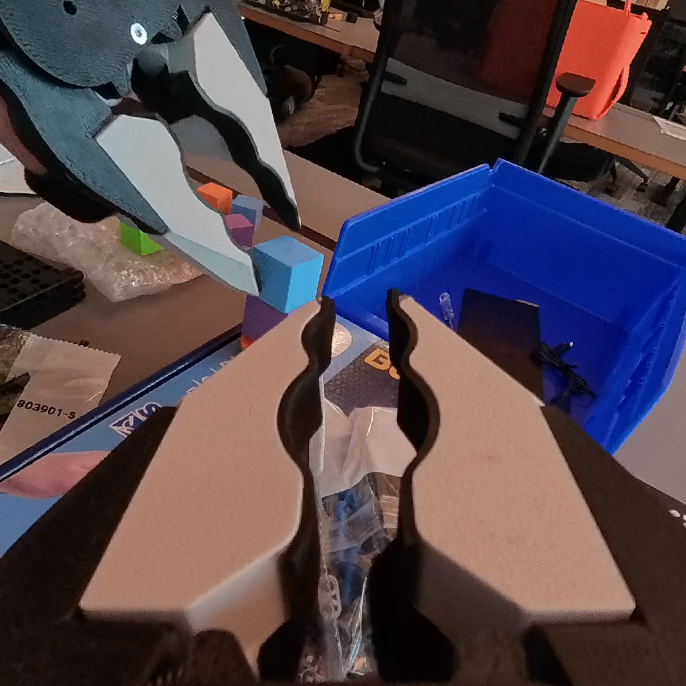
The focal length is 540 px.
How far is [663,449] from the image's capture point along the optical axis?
402mm

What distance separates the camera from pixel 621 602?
6.3 centimetres

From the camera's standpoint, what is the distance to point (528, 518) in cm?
7.3

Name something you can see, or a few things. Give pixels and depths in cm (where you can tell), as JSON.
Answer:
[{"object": "box", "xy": [6, 538]}, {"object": "cube", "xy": [290, 269], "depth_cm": 25.3}]

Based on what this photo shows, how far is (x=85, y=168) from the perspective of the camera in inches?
7.09

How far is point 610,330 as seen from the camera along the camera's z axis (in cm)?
52.5

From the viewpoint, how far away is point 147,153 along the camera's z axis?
197 mm

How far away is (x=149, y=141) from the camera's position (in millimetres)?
197
